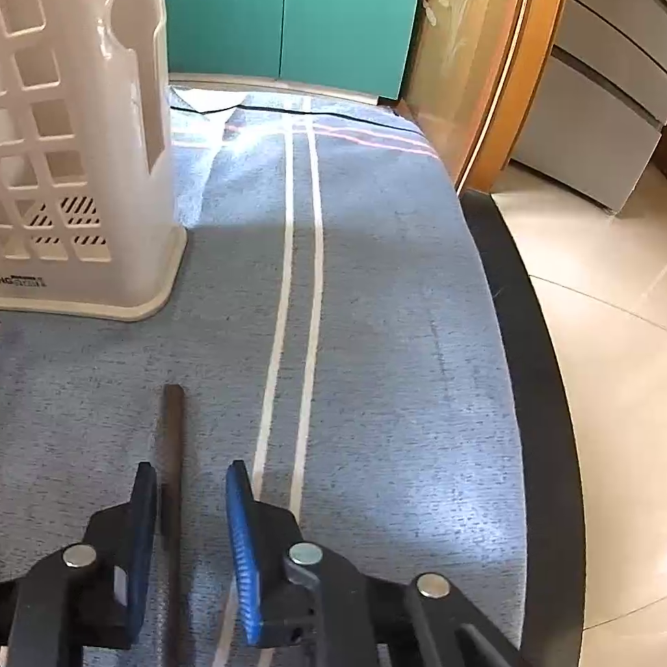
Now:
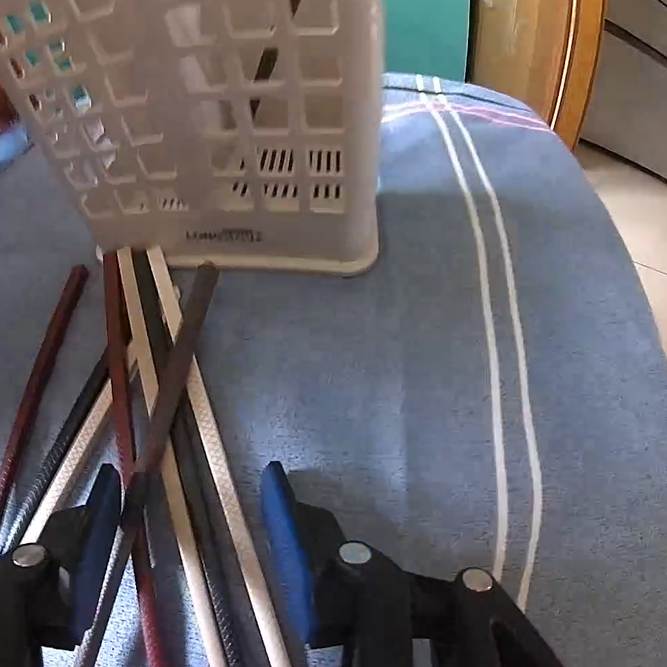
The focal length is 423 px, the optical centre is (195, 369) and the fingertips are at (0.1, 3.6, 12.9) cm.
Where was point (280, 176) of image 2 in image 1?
[42, 228]
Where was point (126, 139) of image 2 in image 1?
out of view
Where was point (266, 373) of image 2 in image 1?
[33, 416]
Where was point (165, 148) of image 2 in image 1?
out of view
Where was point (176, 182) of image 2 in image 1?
out of view
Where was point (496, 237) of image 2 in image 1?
[310, 276]
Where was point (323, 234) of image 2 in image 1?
[99, 281]
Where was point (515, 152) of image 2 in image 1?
[373, 178]
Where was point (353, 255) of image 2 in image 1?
[135, 300]
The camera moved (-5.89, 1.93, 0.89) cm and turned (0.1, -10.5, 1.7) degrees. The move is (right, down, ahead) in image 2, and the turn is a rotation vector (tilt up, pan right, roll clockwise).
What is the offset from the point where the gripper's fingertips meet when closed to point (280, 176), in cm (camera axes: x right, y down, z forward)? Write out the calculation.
Same point in image 1: (42, 228)
Lens distortion: too large to triangulate
Depth by eye: about 13.5 cm
Right of the camera: about 3.0 cm
Down from the camera: about -6.8 cm
From the fingertips = (right, down, depth) - fingertips = (3.0, -6.8, 13.5) - (0.1, 3.6, 12.9) = (2.9, -10.4, 0.6) cm
Between the fingers? no
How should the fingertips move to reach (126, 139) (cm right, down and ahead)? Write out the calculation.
Same point in image 1: out of view, so can't triangulate
Depth by eye: about 13.5 cm
Right of the camera: about -2.5 cm
Down from the camera: about -8.3 cm
From the fingertips = (right, down, depth) - fingertips = (-2.5, -8.3, 13.5) - (0.1, 3.6, 12.9) = (-2.6, -11.9, 0.6) cm
Between the fingers? no
